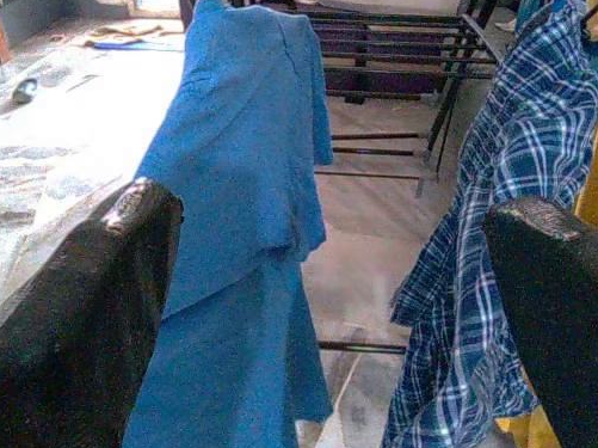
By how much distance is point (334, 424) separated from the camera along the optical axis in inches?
34.22

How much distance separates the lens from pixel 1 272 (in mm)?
1127

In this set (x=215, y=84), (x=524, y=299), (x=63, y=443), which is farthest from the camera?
(x=215, y=84)

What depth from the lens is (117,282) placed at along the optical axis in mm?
69

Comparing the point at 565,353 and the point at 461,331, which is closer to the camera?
the point at 565,353

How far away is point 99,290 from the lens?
0.07 meters

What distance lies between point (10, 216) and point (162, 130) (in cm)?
126.5

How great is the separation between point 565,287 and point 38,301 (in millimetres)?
76

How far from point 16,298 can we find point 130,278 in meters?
0.01

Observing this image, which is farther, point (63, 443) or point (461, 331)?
point (461, 331)

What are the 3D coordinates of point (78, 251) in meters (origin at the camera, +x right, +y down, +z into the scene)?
(-0.032, 0.004, 0.069)

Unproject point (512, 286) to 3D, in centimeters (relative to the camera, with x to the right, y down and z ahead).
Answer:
(4.1, 1.2, 9.3)

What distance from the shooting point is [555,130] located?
30.7cm

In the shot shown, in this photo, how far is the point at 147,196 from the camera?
8.6cm

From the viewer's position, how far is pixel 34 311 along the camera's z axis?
0.199 ft

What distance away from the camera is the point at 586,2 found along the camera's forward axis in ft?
2.49

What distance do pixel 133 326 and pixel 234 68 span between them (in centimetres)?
22.0

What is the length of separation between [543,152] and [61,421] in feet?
1.02

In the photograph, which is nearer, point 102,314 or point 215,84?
point 102,314

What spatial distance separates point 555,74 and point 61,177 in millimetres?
1420

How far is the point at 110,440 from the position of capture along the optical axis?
7.3cm

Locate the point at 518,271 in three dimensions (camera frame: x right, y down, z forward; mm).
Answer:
(40, 9, 90)

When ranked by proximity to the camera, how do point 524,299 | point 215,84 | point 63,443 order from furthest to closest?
1. point 215,84
2. point 524,299
3. point 63,443
